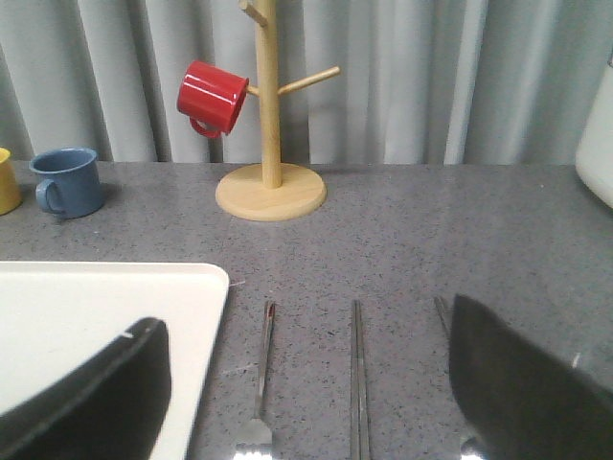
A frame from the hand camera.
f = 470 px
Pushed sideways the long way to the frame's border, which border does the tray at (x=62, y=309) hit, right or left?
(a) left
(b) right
(b)

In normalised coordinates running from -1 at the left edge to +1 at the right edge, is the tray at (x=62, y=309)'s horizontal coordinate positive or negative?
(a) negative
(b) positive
(a)

